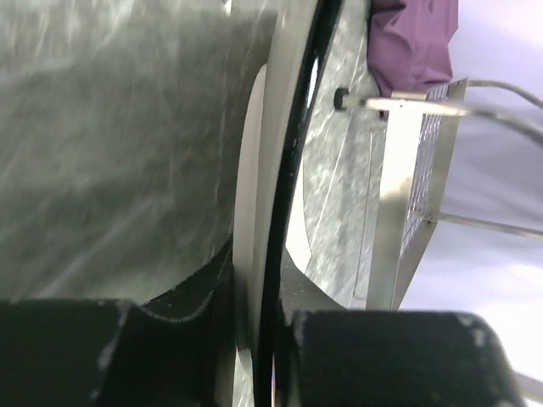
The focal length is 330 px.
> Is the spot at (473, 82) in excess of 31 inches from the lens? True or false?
false
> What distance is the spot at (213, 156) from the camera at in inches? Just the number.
7.6
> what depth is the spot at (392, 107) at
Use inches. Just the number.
11.4
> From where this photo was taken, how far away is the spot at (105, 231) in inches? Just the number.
5.7
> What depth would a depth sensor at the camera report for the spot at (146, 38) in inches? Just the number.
5.6
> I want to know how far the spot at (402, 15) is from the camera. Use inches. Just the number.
13.0
